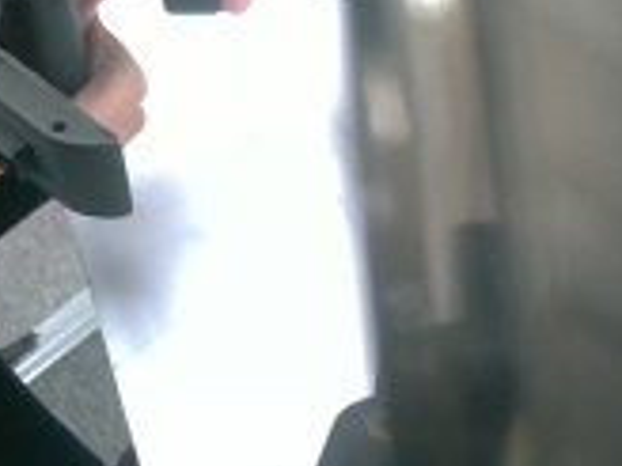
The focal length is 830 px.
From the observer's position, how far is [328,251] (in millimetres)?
306

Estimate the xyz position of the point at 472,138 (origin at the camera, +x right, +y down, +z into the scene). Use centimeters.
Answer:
(1.1, -0.6, 5.5)

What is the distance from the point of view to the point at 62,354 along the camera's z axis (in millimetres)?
1368

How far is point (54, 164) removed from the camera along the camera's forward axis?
6.84 inches

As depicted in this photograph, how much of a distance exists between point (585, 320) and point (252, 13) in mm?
386

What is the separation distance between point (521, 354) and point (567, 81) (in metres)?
0.02

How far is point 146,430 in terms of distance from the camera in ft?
1.00

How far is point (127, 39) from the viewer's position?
46.3 cm

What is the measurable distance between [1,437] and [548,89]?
45.5 cm

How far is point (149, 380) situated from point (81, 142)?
165mm

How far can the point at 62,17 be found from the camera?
24.5 cm

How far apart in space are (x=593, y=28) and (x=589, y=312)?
0.02 metres

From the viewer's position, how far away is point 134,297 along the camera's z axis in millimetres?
346

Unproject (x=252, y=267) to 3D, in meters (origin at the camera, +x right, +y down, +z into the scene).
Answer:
(-0.021, 0.013, 0.321)

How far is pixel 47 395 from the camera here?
133.9 centimetres

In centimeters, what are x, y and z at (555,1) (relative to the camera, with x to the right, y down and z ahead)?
(1.7, -1.6, 5.6)

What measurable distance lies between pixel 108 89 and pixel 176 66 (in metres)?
0.16

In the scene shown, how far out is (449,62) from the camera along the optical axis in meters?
0.06
